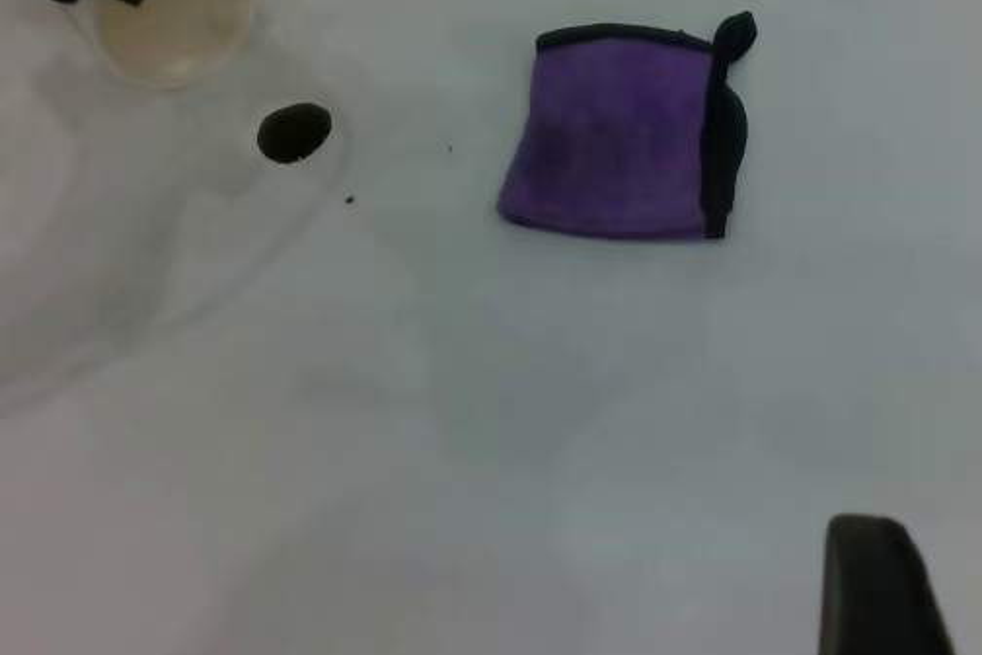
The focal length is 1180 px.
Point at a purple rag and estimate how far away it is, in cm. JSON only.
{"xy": [630, 154], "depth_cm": 58.4}
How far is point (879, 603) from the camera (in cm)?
10.5
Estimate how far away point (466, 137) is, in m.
0.601
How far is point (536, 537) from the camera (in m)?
0.494
